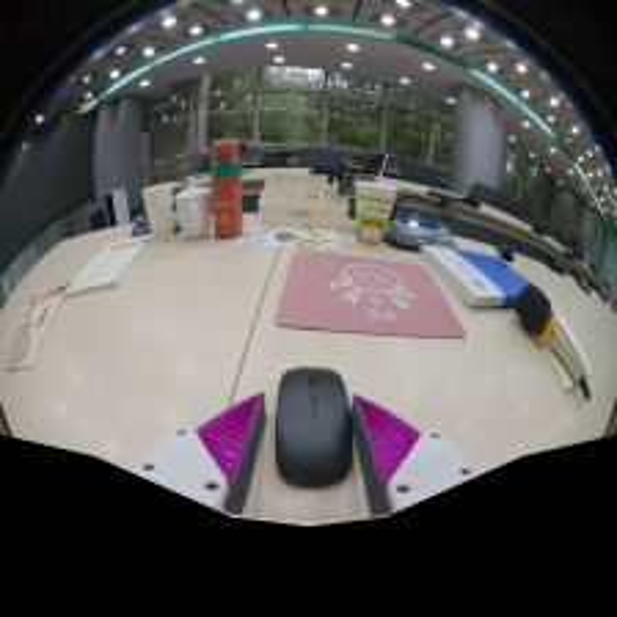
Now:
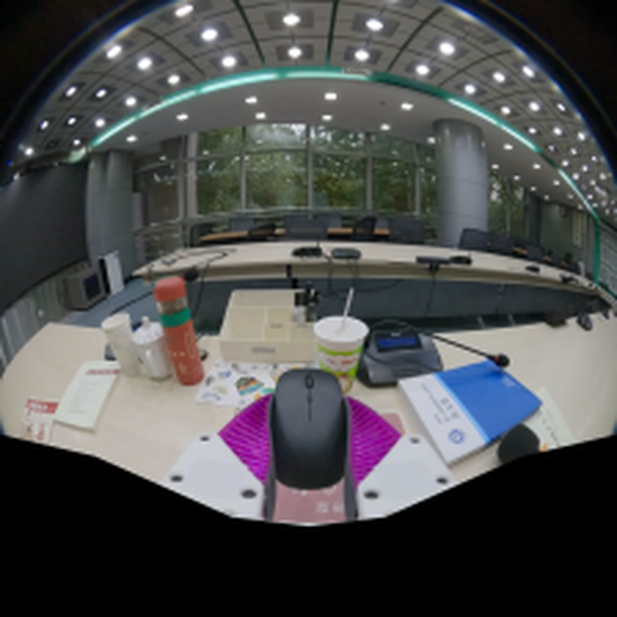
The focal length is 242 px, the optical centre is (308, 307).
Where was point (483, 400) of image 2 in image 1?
[495, 273]
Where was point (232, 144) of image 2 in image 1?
[245, 86]
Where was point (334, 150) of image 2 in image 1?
[350, 95]
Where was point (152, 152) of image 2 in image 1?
[164, 94]
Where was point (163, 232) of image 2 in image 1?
[171, 166]
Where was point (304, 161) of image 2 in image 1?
[318, 103]
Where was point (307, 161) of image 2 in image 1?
[322, 103]
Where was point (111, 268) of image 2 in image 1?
[118, 202]
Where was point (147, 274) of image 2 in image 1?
hidden
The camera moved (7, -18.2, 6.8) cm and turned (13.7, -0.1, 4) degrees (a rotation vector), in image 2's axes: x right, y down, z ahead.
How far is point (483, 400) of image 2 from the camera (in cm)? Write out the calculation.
Match in image 1: (495, 273)
Lens distortion: too large to triangulate
Depth by eye ≈ 34.0 cm
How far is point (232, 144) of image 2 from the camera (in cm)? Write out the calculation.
Match in image 1: (245, 86)
Lens distortion: too large to triangulate
Depth by eye ≈ 401.3 cm
